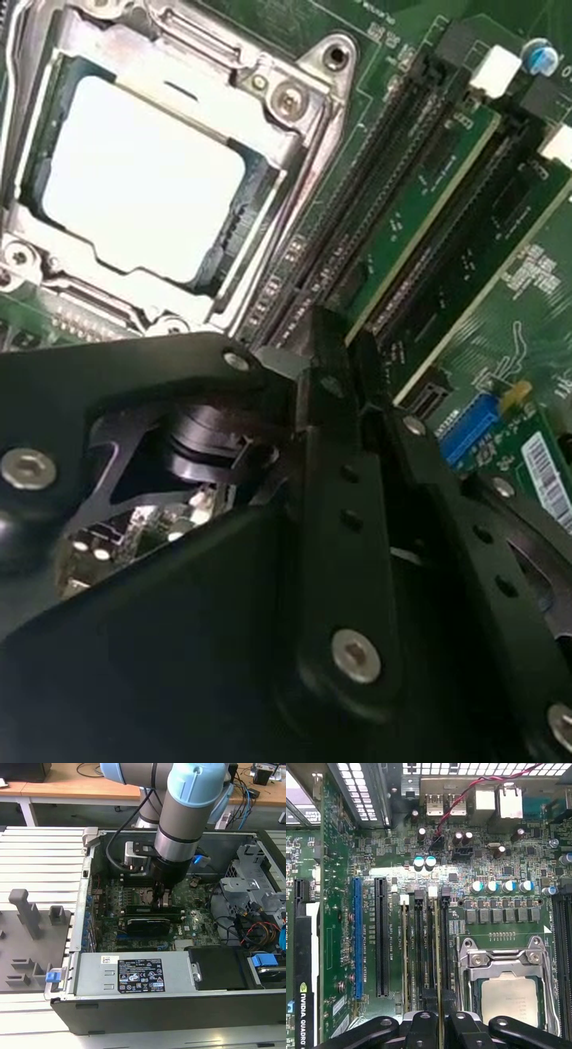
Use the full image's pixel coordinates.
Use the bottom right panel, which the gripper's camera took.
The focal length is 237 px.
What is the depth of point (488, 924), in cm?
19.0
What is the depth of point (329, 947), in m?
0.122
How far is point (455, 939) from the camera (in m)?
0.187
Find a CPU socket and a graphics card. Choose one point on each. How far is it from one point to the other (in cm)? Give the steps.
CPU socket: at (511, 996), depth ≈ 17.9 cm
Graphics card: at (305, 1002), depth ≈ 11.3 cm
Difference in the image plane ≈ 12.5 cm
Depth difference = 17.9 - 11.3 = 6.6 cm
Distance = √(difference in the image plane² + depth difference²) = √(12.5² + 6.6²) = 14.1 cm
